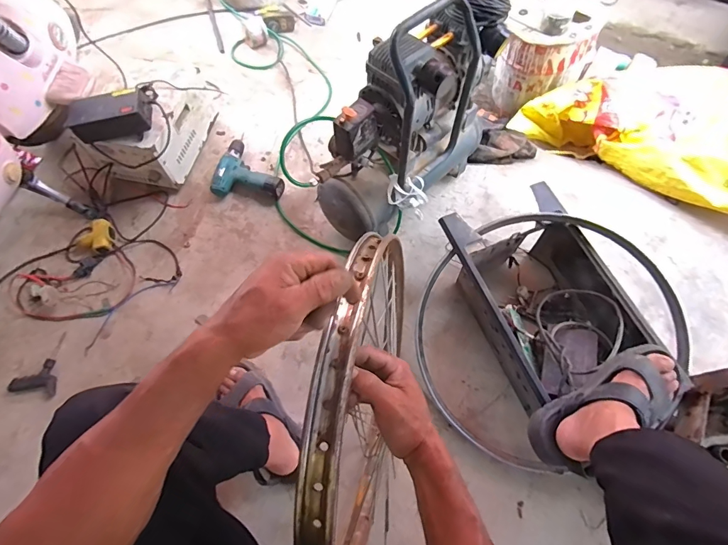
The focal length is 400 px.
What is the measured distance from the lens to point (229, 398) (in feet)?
2.73

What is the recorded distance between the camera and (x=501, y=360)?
88.2 cm

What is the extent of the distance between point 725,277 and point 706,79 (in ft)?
2.21

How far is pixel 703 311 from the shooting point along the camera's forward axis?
0.98m

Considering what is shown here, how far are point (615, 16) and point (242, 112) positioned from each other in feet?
5.57

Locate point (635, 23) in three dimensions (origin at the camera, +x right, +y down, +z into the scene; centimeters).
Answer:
(118.6, -109.0, 174.7)

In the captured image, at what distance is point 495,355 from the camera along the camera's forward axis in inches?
35.21

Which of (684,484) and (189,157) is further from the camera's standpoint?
(189,157)

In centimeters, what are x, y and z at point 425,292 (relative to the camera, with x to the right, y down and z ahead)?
(13.7, 4.5, 88.4)

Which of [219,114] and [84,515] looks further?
[219,114]

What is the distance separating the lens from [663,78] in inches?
52.80

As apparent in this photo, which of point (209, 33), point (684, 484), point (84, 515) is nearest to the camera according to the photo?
point (84, 515)

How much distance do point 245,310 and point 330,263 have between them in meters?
0.09

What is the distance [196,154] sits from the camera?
1.16 m

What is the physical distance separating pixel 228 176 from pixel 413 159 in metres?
0.52

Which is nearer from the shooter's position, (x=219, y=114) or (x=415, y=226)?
(x=415, y=226)

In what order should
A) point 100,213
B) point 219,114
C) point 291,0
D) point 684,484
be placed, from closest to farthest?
point 684,484 < point 100,213 < point 219,114 < point 291,0

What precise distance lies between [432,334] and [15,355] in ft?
3.22

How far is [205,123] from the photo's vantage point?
118.6cm

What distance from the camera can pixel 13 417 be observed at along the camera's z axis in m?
0.88

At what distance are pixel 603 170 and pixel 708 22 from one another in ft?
4.48

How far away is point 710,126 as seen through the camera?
3.610 feet

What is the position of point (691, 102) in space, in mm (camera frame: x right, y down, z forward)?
(949, -493, 1159)
